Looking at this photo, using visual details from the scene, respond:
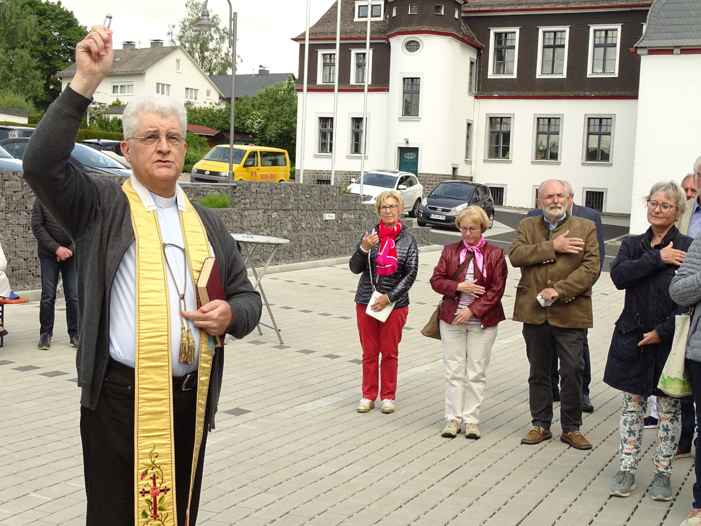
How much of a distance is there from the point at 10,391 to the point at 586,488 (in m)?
4.79

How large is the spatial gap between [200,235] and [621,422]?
11.4 feet

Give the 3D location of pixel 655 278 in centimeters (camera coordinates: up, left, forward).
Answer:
(-10, -200, 547)

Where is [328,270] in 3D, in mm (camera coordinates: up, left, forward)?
(-152, 455, 17266)

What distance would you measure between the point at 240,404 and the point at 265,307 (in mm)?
5410

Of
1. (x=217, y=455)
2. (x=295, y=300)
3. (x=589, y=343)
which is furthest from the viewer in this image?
(x=295, y=300)

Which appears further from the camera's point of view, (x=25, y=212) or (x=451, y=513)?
(x=25, y=212)

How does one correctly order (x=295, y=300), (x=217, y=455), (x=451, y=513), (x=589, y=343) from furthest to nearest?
1. (x=295, y=300)
2. (x=589, y=343)
3. (x=217, y=455)
4. (x=451, y=513)

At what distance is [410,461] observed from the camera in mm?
5906

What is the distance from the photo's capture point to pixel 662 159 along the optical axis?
28750 millimetres

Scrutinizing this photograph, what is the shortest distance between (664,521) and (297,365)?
4756 mm

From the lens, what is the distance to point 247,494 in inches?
199

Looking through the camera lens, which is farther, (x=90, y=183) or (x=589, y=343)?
(x=589, y=343)

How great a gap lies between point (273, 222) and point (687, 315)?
1242cm

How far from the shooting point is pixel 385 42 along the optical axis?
42.2m

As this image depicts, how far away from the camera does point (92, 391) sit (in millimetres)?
2914

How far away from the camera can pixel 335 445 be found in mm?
6227

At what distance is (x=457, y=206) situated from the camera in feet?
89.6

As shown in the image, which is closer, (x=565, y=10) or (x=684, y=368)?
(x=684, y=368)

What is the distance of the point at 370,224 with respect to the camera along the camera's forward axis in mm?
19938

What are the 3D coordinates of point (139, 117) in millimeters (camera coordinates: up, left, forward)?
(517, 749, 2949)

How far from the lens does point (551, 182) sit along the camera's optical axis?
6289 millimetres

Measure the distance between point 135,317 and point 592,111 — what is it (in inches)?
1576
